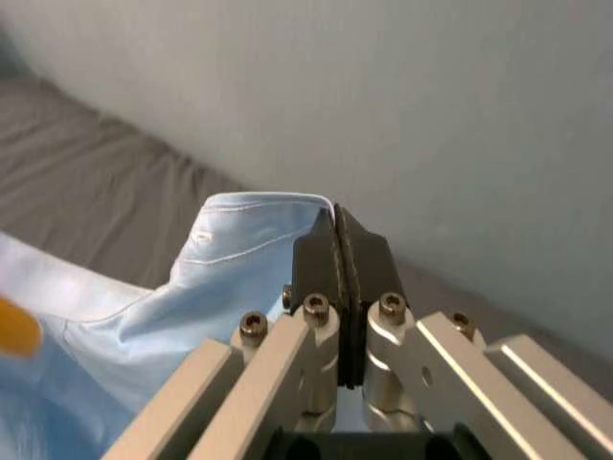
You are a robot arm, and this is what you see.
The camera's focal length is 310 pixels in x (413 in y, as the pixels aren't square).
1. distance from camera to pixel (191, 211), in centimeters?
~58.6 centimeters.
2. Give me the depth of pixel (578, 124). [centimeters]
~30.2 centimeters.
3. Tell me the distance from the viewpoint to pixel (174, 236). [centimeters]
~55.1 centimeters.
